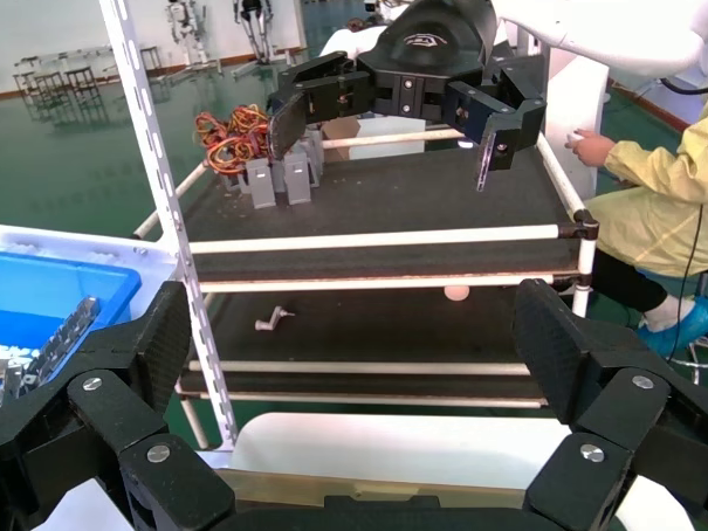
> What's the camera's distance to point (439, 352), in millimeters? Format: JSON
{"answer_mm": 1446}
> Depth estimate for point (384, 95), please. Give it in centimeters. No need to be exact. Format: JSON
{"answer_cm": 32}
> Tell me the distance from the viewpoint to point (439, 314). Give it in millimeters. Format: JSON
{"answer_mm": 1581}
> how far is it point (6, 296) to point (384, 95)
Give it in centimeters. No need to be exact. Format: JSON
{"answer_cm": 47}
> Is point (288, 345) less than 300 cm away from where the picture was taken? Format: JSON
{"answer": true}
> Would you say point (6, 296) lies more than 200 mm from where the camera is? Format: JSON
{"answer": true}
